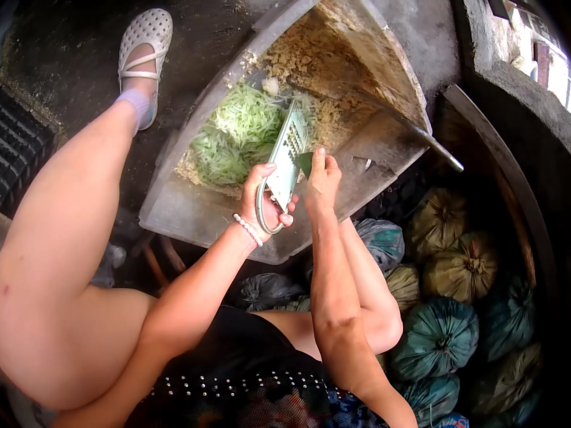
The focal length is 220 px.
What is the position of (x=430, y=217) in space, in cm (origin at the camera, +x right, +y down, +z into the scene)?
(60.7, 1.8, 76.6)

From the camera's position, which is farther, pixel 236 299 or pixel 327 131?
pixel 236 299

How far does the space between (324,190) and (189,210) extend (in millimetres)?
272

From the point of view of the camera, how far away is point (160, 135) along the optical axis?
1.279 ft

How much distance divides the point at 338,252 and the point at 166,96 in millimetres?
421

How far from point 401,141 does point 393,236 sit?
0.46 m

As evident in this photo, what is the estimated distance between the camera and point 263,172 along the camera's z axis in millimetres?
295

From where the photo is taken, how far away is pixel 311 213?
0.37 meters

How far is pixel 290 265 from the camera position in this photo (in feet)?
3.27

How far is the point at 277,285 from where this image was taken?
96.7cm

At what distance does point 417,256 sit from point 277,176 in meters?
0.80

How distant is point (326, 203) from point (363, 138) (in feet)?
0.77

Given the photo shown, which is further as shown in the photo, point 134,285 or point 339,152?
point 134,285

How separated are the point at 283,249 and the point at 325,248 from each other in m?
0.22

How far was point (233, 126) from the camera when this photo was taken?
1.239ft

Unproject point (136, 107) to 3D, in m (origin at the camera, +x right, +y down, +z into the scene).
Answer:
(-0.209, -0.152, 0.231)

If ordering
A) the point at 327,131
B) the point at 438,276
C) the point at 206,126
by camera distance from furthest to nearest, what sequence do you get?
the point at 438,276, the point at 327,131, the point at 206,126

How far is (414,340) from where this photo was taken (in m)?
0.53

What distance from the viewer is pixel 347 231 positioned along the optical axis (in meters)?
0.49

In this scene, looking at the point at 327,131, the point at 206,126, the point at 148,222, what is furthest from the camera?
the point at 327,131

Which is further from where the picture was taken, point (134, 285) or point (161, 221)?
point (134, 285)

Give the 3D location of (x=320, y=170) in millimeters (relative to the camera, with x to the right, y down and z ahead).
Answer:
(60, -73, 364)

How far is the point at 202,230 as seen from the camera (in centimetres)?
41.9
